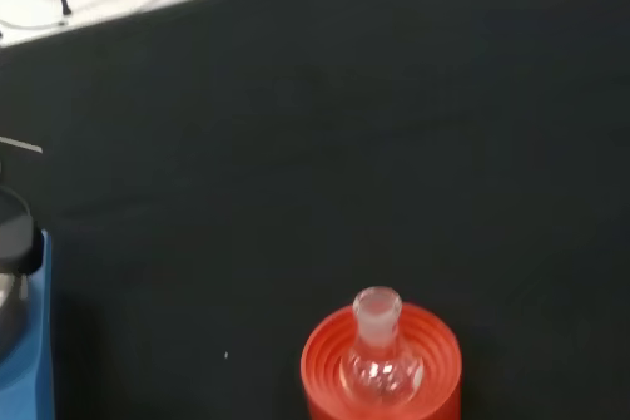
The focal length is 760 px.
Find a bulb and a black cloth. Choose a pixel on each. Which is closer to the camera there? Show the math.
Bulb: at (380, 367), depth ≈ 44.6 cm
Black cloth: at (266, 153), depth ≈ 69.3 cm
Compare the depths: 44.6 < 69.3
Answer: bulb
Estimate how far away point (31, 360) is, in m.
0.496
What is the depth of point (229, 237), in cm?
62.6
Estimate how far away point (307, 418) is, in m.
0.496
